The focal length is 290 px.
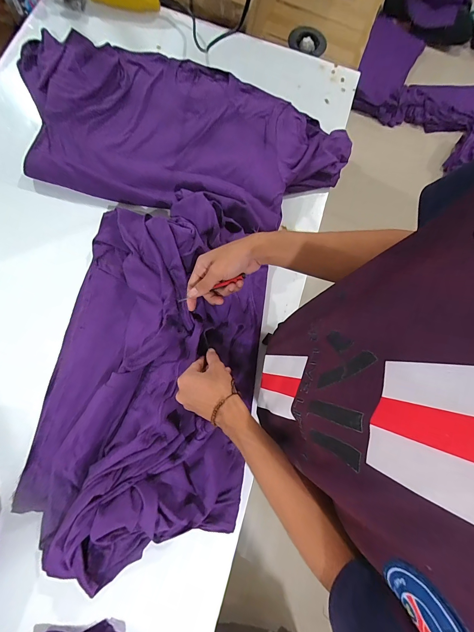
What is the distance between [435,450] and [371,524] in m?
0.07

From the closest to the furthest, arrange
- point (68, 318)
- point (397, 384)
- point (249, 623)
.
point (397, 384) → point (68, 318) → point (249, 623)

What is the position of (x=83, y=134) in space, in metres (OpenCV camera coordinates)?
(-0.315, -0.371, 0.605)

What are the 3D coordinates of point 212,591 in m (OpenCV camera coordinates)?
(-0.064, 0.721, 0.771)

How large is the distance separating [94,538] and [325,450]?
34.8 cm

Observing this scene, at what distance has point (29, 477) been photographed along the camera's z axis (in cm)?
46.1

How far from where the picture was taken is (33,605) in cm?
45.0

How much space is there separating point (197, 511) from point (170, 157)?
0.67 m

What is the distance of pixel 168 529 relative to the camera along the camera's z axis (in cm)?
42.8

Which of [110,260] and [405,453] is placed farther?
[110,260]

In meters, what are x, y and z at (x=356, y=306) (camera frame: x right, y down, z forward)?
(0.120, -0.010, 0.296)

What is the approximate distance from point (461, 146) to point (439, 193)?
1.79 metres

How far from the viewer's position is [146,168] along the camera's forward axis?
2.057 ft

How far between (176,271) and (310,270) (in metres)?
0.23

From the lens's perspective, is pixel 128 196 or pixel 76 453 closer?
pixel 76 453

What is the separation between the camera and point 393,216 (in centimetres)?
156.5

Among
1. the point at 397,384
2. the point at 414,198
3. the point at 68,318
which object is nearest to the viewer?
the point at 397,384

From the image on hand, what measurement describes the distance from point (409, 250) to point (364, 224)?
1513mm

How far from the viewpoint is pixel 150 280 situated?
20.41 inches

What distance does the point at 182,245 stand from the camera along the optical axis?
52.4cm

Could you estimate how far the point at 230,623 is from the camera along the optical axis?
1.07 m

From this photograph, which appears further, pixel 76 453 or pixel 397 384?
pixel 76 453

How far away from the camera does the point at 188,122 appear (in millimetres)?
640
